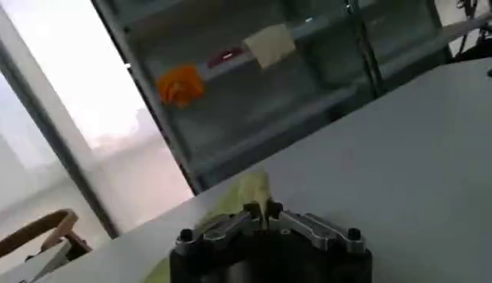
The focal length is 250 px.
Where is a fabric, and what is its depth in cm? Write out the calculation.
Pixel: (270, 44)
Opposite edges: (253, 54), (290, 34)
Apparent span = sqrt((290 - 253)**2 + (54 - 34)**2) = 42 px
True span ~ 19.8 cm
Distance = focal length * true span / apparent span = 250 * 19.8 / 42 = 117.9 cm
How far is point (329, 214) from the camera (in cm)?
32.6
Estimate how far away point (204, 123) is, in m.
1.503
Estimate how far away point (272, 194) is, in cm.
45.4
